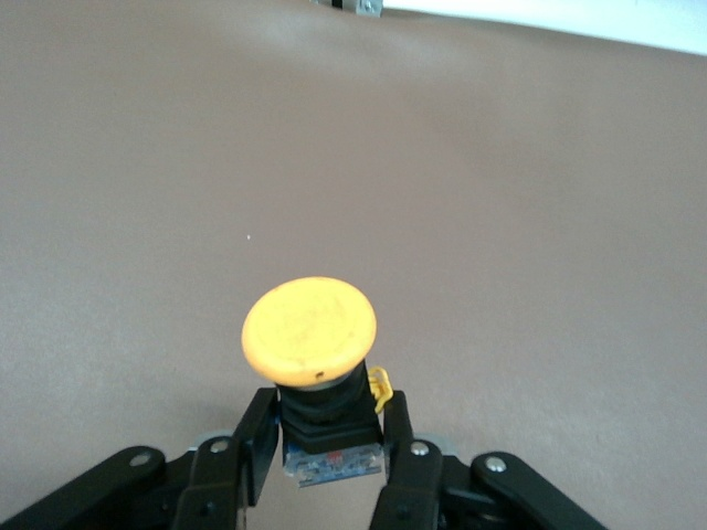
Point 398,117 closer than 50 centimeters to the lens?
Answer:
Yep
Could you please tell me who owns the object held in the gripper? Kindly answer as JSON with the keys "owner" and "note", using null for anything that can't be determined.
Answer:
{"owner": null, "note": "Sorry, the photo can't show who owns it."}
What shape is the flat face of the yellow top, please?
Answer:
Round, like a disc.
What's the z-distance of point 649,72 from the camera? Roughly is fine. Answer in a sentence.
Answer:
The depth of point 649,72 is 41 centimeters.
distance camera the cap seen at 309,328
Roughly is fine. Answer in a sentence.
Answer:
In this image, the depth of the cap seen at 309,328 is roughly 12 centimeters.
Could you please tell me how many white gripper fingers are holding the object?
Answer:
The fingers are black, not white.
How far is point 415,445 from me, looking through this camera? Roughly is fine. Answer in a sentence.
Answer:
In camera coordinates, point 415,445 has a depth of 12 centimeters.
